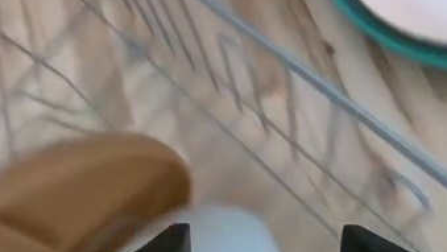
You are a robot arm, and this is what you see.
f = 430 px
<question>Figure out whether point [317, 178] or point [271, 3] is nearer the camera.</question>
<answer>Point [317, 178].</answer>
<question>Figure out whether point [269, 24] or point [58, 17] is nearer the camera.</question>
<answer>Point [269, 24].</answer>
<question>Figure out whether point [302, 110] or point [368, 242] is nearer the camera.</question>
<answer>Point [368, 242].</answer>
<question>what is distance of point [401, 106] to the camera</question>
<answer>0.306 meters.</answer>
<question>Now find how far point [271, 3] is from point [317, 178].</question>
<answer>0.153 meters.</answer>
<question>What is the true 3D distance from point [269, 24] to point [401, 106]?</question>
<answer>0.124 meters.</answer>
